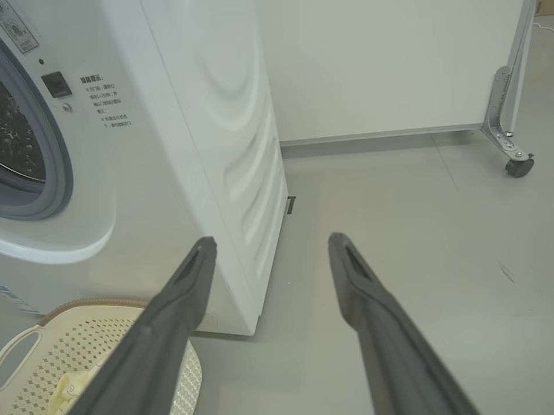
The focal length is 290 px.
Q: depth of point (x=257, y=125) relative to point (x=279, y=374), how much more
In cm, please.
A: 7.2 centimeters
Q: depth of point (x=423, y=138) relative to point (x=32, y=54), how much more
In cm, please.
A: 72.9 centimeters
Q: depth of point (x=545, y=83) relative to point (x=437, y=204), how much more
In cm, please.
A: 40.4 centimeters
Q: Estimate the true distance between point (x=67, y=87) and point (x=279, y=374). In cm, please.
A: 49.1 centimeters
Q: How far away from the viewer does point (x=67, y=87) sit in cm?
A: 26.2 centimeters
